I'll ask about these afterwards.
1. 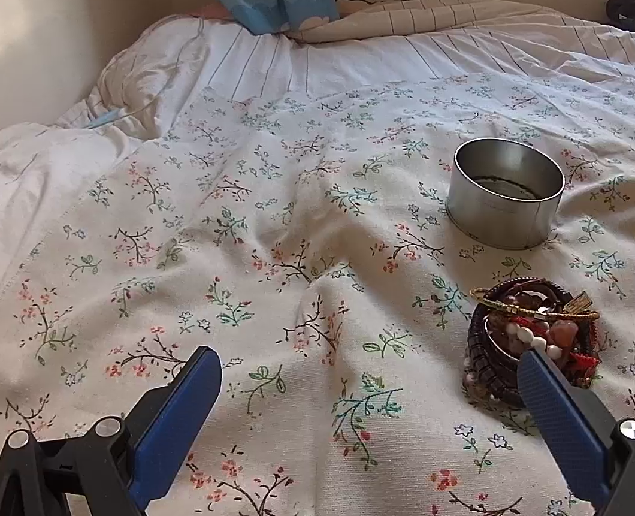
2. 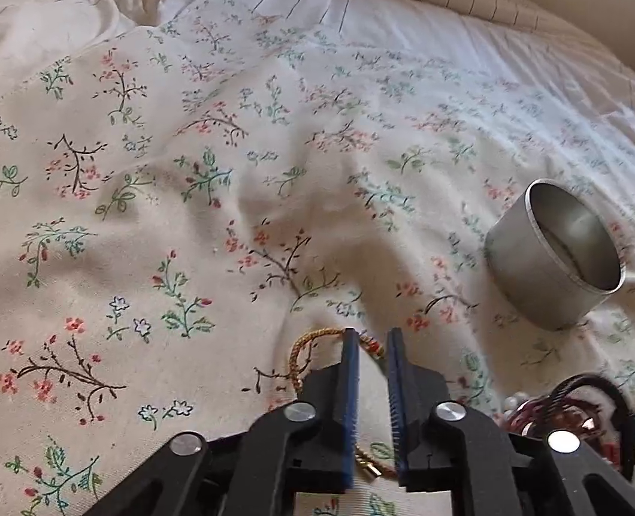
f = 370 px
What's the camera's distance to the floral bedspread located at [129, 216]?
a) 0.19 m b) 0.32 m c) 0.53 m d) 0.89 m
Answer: a
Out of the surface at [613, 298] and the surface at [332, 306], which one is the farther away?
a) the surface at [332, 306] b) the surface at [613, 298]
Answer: b
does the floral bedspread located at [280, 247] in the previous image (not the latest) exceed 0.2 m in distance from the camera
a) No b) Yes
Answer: b
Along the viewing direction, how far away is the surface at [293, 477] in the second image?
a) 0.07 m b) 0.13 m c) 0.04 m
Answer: a
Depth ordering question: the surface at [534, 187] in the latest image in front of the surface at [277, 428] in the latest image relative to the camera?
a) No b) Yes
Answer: a
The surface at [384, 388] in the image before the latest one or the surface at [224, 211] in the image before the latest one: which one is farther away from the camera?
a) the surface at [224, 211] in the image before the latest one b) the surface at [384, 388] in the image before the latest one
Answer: a
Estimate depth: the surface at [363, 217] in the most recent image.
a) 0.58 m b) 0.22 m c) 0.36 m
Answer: b
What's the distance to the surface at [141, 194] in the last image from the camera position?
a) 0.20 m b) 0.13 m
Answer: a
